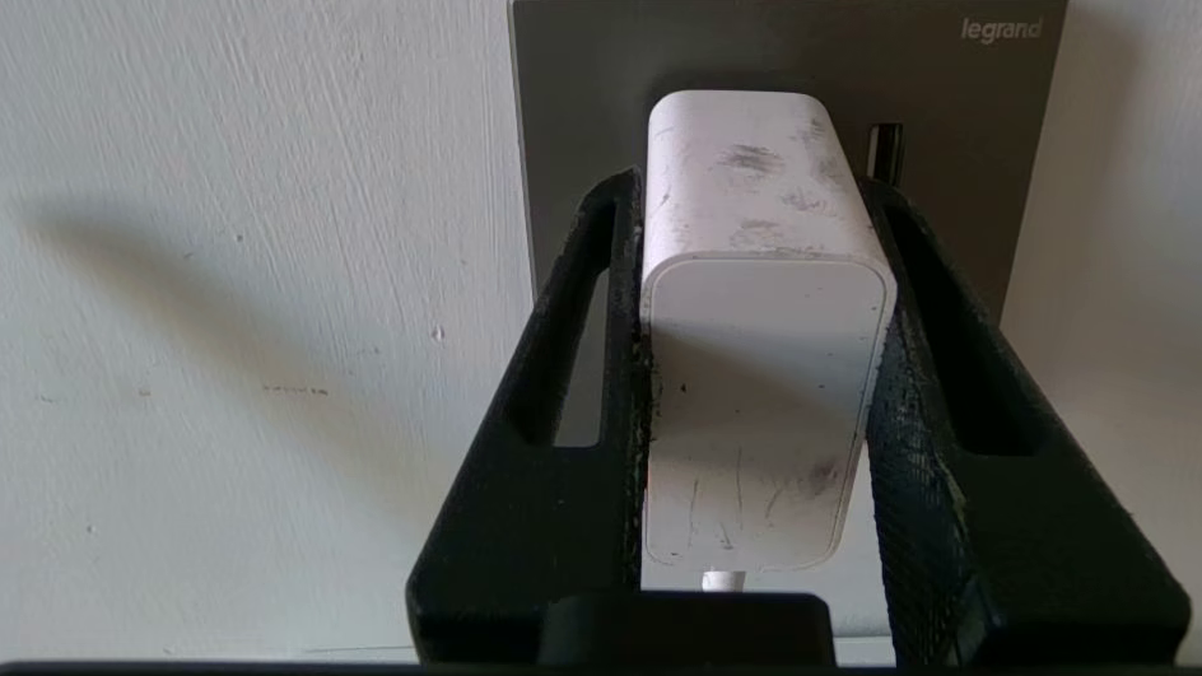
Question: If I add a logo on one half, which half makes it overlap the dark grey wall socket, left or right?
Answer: Right

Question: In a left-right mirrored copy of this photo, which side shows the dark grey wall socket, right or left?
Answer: Left

